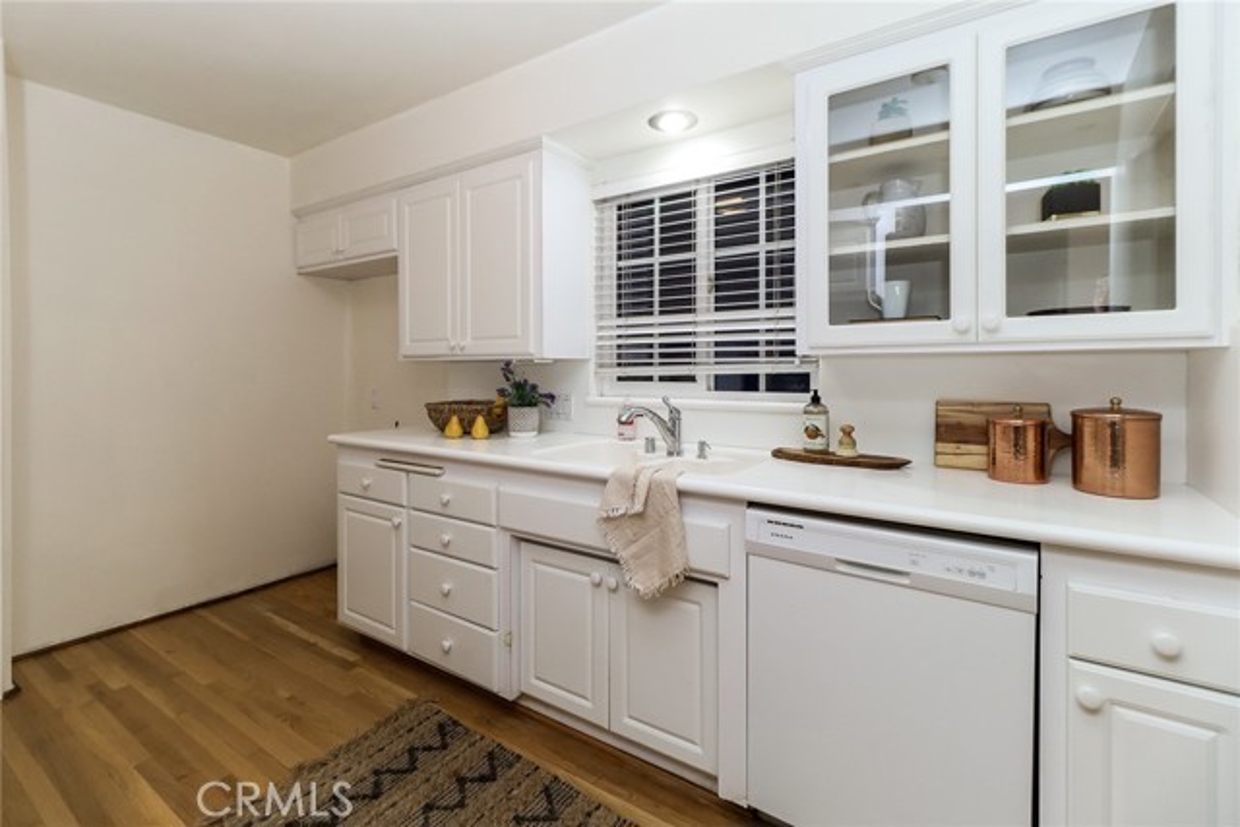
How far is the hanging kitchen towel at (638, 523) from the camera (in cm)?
160.4
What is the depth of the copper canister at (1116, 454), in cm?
132.6
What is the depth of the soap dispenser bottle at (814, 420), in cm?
186.7
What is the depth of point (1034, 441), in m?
1.494
